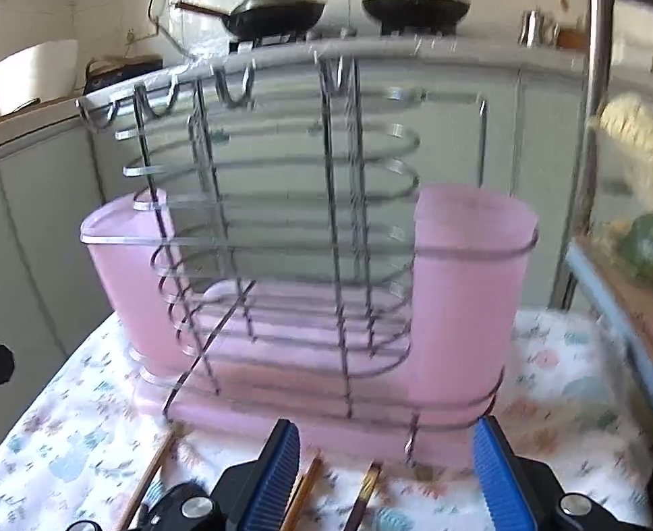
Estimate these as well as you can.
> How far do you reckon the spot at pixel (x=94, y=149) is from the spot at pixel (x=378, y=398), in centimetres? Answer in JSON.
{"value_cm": 120.2}
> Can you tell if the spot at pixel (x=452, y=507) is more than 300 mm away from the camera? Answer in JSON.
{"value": false}
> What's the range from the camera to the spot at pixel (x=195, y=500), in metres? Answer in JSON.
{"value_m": 0.072}
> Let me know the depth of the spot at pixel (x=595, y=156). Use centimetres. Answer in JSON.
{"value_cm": 44.2}
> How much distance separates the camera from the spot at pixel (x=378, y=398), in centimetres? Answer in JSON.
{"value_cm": 25.2}
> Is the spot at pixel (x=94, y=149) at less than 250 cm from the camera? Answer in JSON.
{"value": true}
